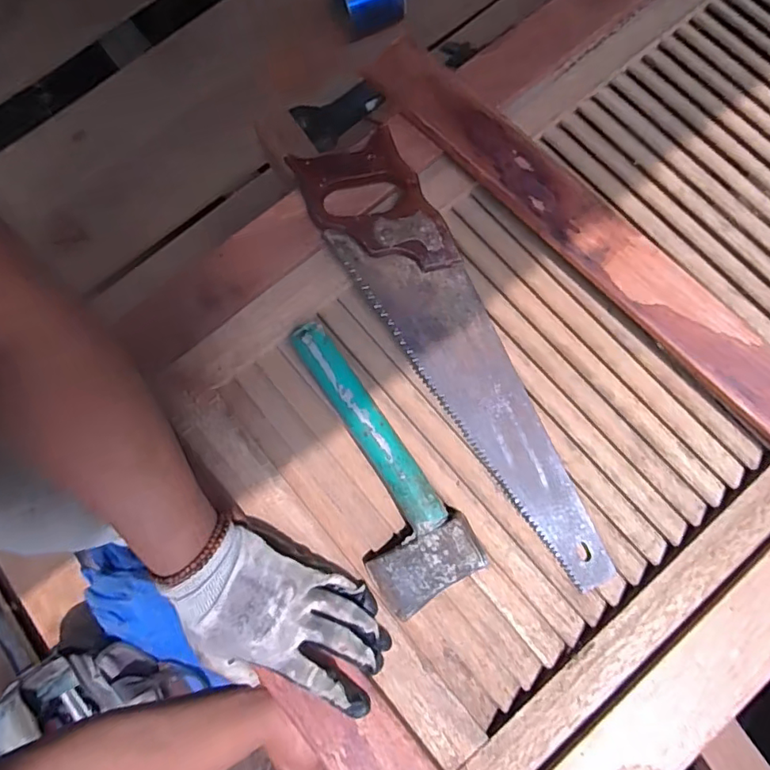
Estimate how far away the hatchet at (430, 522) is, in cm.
47.7
